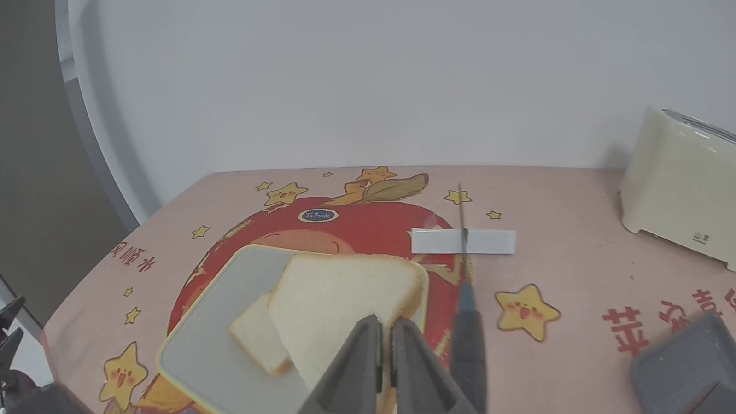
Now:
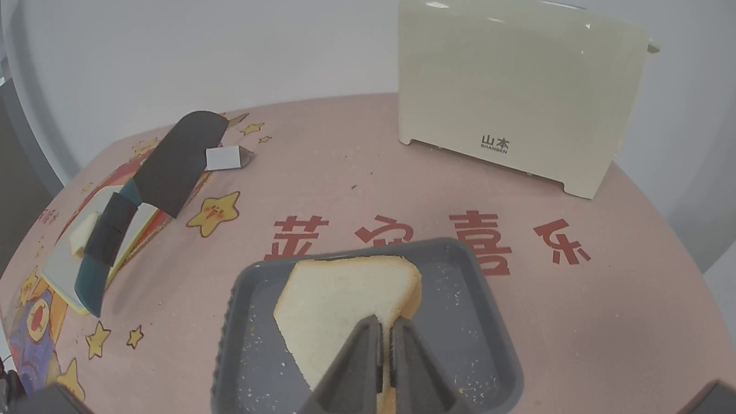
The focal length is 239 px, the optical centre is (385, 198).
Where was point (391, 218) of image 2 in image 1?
[669, 301]
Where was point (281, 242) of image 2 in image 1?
[622, 333]
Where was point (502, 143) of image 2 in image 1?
[705, 238]
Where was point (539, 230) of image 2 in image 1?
[726, 297]
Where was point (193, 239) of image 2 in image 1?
[528, 344]
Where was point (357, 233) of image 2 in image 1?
[660, 315]
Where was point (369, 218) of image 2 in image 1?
[659, 303]
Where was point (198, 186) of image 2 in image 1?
[463, 272]
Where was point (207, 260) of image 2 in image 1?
[569, 365]
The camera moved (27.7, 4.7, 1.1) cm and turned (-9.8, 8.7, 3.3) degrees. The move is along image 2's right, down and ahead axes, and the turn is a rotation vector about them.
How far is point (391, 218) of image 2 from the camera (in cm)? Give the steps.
Match in image 1: (669, 301)
Lens distortion: too large to triangulate
Depth by eye ≈ 19.2 cm
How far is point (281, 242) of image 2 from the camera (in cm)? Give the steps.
Match in image 1: (622, 333)
Lens distortion: too large to triangulate
Depth by eye ≈ 18.0 cm
